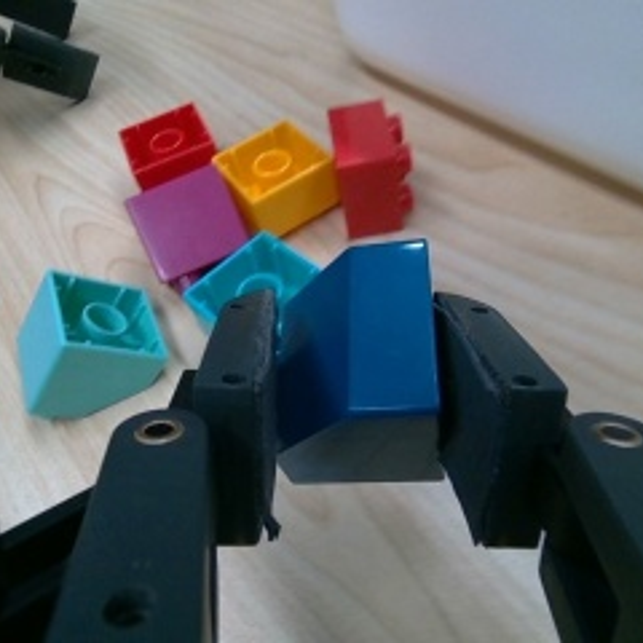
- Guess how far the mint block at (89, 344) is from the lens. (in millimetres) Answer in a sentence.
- The mint block at (89, 344) is at a depth of 155 millimetres.
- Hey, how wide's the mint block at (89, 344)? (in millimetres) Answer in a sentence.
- A grasp on the mint block at (89, 344) requires a jaw opening of about 44 millimetres.
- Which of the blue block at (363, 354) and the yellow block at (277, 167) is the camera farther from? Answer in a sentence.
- In this photo, of the blue block at (363, 354) and the yellow block at (277, 167), the more distant one is the yellow block.
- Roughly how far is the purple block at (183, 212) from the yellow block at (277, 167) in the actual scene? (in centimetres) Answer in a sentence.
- The distance of the purple block at (183, 212) from the yellow block at (277, 167) is about 3.9 centimetres.
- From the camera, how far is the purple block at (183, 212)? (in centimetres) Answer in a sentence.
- Measured from the camera, the purple block at (183, 212) is 18.3 centimetres away.
